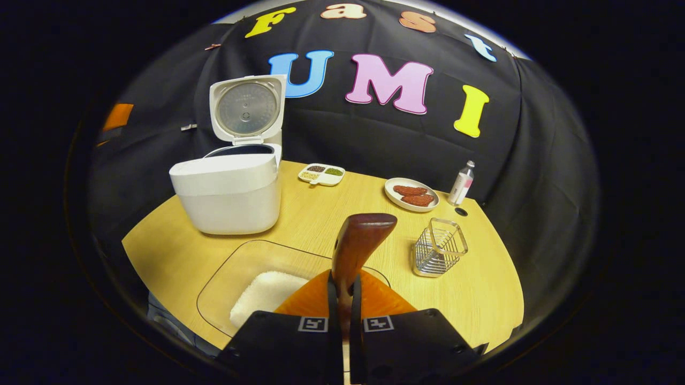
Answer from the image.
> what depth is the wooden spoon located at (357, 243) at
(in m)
About 0.093 meters
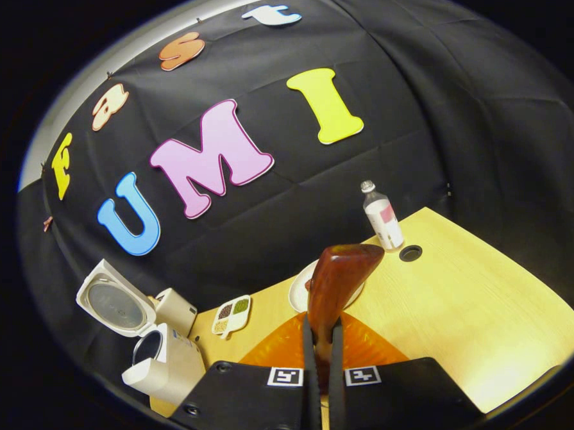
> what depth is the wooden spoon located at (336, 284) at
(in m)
About 0.093 meters
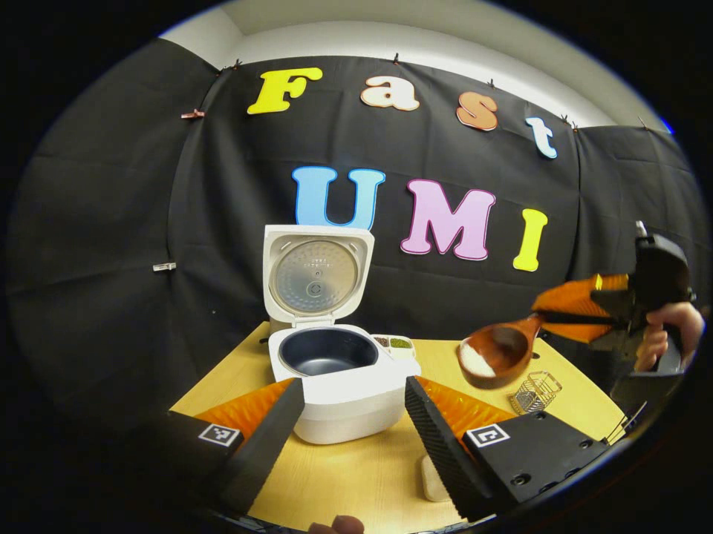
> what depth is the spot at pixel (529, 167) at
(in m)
About 0.705 meters
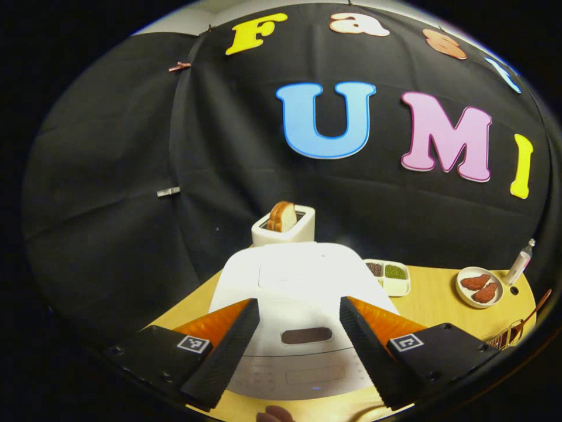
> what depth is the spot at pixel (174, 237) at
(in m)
About 0.768 meters
